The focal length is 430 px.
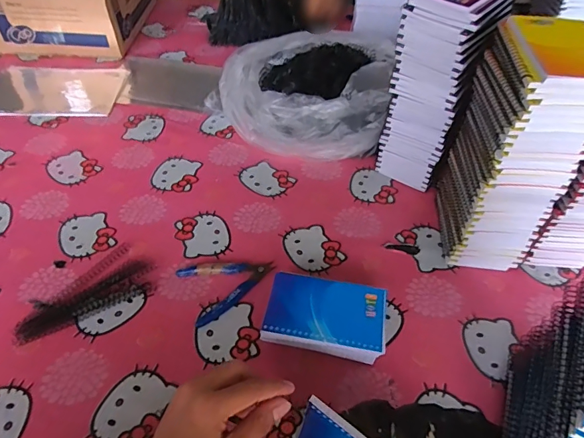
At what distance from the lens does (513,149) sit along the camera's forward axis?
453mm

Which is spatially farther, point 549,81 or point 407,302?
point 407,302

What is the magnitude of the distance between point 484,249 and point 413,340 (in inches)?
6.27

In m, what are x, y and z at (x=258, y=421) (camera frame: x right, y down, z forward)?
(-0.028, 0.168, 0.358)

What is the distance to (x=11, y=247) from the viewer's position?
597mm

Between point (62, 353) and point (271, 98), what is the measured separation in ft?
1.61

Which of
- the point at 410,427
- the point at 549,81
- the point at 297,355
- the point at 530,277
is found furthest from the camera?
the point at 530,277

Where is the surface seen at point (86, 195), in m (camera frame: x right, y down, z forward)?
(-0.320, -0.037, 0.673)

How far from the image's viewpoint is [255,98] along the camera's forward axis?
2.449 ft

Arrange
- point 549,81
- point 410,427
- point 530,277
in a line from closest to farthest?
1. point 549,81
2. point 410,427
3. point 530,277

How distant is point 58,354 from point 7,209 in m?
0.28

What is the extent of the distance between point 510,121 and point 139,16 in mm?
959

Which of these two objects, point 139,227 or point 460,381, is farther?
point 139,227

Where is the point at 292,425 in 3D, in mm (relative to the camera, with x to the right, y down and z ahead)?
(0, 213, 446)

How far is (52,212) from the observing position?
2.109 feet

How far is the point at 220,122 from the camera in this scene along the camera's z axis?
814 millimetres

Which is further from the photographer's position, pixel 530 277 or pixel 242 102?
pixel 242 102

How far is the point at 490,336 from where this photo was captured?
0.52 m

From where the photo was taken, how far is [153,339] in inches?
20.01

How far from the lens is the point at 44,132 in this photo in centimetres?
78.3

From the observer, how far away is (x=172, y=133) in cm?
78.9

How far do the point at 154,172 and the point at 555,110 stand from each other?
22.03 inches

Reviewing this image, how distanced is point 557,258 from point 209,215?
0.49m
